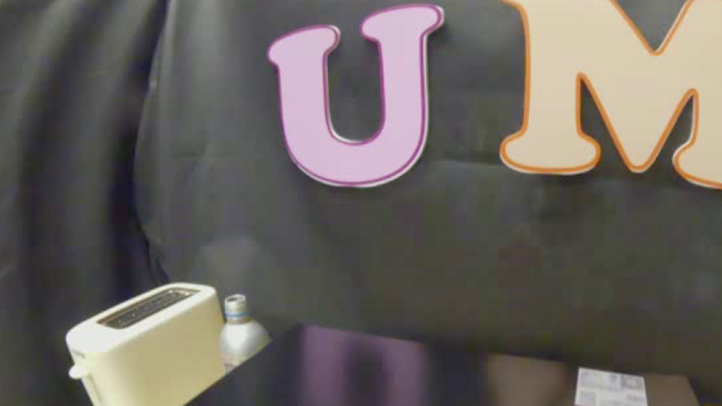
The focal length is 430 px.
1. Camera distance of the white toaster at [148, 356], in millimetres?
The white toaster at [148, 356] sits about 430 mm away.
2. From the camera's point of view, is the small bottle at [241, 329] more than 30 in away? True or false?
False
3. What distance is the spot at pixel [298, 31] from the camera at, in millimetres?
Depth: 655 mm.
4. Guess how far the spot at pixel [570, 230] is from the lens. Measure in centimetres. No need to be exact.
Approximately 49 cm.
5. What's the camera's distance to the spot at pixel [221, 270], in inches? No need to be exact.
Approximately 31 in.
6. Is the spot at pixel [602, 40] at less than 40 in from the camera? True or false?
True
